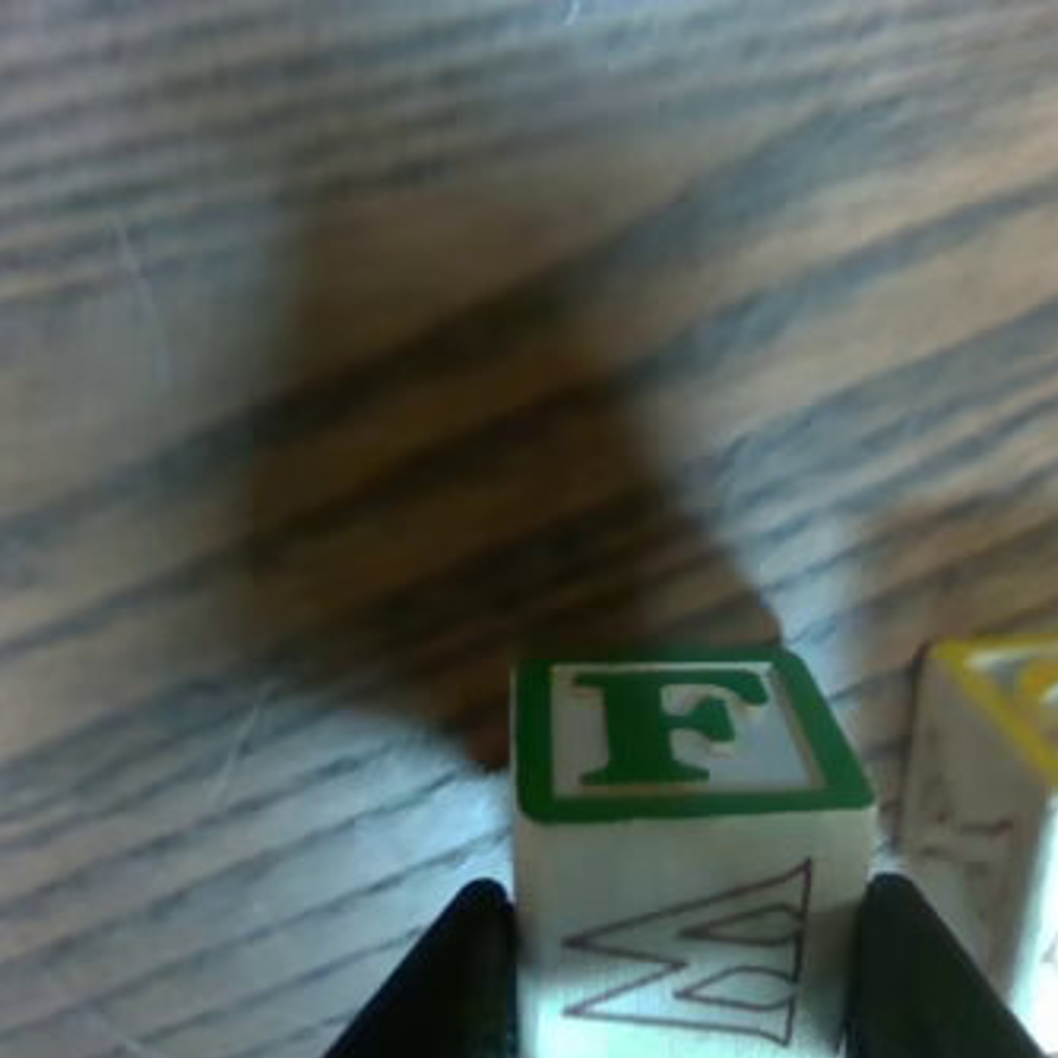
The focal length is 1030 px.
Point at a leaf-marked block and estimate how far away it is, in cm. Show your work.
Position in the image: (698, 834)
Opposite edges: (517, 879), (865, 871)
Span in pixels = √((865 − 517)² + (879 − 871)²) = 348 px
True span ≈ 2.8 cm
Distance = focal length × true span / span in pixels = 1030 × 2.8 / 348 = 8.3 cm
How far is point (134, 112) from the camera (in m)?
0.082
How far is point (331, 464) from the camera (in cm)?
9.5
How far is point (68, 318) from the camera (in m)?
0.087
